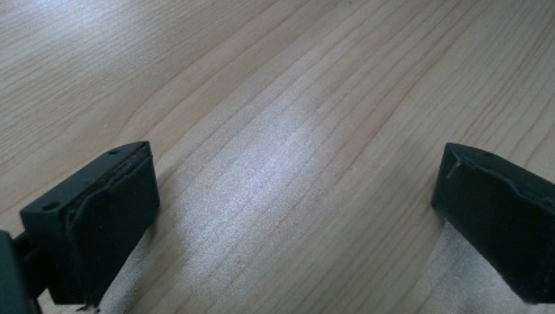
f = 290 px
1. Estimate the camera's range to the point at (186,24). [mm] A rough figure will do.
approx. 128 millimeters
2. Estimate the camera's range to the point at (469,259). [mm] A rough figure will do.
approx. 93 millimeters
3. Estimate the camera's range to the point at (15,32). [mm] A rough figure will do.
approx. 124 millimeters
